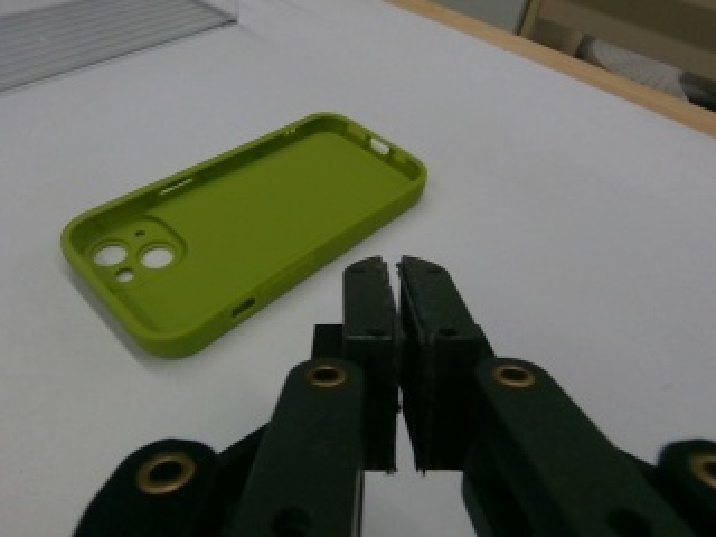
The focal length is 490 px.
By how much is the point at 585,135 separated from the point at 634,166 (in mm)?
36

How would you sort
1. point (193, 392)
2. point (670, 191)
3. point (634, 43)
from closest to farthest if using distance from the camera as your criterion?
point (193, 392)
point (670, 191)
point (634, 43)

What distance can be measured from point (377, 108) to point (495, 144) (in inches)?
2.92

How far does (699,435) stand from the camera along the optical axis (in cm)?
17.1

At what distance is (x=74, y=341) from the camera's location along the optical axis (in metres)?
0.167

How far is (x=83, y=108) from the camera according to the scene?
0.262m

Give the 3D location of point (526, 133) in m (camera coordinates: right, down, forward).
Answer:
(0.103, -0.083, 0.298)

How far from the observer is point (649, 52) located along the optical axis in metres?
1.216

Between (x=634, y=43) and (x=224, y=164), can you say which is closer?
(x=224, y=164)

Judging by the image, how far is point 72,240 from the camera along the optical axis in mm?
186

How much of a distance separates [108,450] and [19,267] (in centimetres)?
8.9

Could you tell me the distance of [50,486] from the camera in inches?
5.33

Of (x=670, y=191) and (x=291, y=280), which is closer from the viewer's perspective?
(x=291, y=280)

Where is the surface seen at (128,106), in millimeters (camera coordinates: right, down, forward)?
(-128, -91, 268)

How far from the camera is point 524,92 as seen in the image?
1.094 ft

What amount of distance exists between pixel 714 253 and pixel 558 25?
1404 mm

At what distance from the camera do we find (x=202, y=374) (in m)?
0.165

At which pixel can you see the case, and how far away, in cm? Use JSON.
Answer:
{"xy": [247, 220], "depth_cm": 21.3}
